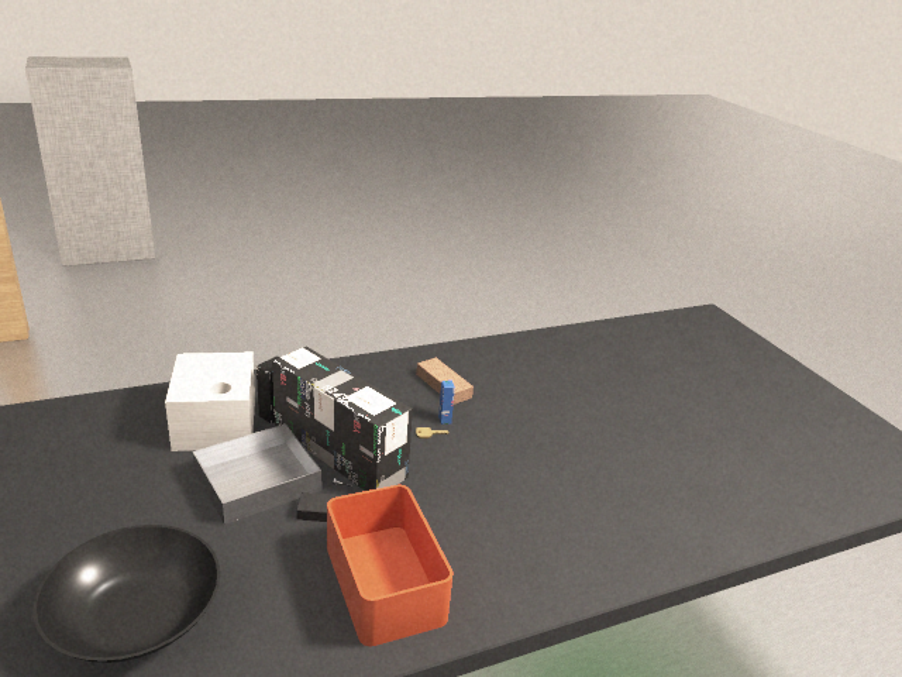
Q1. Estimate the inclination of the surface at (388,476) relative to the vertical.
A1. approx. 0 degrees

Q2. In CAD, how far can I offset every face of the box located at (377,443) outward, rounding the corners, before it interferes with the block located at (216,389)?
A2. approx. 2.8 centimetres

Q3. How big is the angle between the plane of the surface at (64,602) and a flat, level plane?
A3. approx. 43 degrees

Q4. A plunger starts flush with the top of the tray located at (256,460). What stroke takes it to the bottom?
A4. approx. 2.9 centimetres

